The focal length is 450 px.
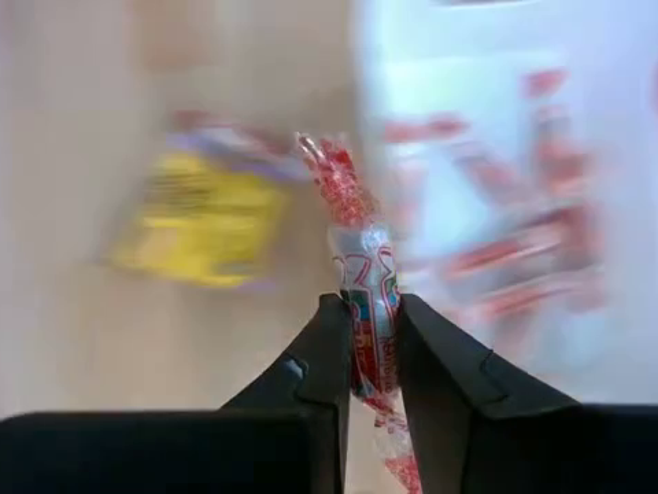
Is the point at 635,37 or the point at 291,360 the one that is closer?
the point at 291,360

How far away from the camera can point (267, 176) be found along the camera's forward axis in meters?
0.225

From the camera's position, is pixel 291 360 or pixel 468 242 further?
pixel 468 242

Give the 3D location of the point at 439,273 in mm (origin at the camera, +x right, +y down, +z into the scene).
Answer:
(58, 14, 235)

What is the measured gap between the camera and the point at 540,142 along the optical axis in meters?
0.237

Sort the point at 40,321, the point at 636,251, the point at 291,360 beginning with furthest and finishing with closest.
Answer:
the point at 636,251, the point at 40,321, the point at 291,360

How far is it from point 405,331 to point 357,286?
1.3cm

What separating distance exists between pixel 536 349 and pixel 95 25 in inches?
11.26

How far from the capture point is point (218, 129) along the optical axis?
0.225 meters

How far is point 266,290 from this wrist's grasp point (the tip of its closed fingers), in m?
0.133

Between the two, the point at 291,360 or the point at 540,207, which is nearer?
the point at 291,360

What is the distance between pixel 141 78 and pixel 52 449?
0.743ft

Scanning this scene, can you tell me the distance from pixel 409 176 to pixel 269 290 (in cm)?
9.4

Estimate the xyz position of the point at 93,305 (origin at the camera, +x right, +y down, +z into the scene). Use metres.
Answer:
(-0.118, 0.029, 0.226)

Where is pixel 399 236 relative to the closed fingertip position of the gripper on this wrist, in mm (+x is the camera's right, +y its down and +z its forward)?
(24, -23, 124)

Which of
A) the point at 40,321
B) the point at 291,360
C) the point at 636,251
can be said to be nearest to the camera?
the point at 291,360

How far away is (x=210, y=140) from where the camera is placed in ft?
0.739

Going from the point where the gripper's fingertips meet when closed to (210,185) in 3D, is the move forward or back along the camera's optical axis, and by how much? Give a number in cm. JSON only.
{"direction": "forward", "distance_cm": 10.1}

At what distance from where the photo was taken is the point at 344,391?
0.242 ft

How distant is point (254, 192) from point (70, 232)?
95 millimetres

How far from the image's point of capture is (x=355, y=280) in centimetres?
9.3

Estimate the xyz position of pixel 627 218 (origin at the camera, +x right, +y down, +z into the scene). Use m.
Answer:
(0.172, -0.016, 0.251)

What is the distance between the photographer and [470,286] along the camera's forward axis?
0.235 meters

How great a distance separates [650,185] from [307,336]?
261 mm

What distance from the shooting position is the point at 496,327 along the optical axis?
0.785 feet

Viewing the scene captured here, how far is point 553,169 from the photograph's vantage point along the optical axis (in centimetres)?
23.6

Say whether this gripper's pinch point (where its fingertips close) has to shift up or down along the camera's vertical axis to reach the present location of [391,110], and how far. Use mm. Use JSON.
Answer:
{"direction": "up", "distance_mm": 89}
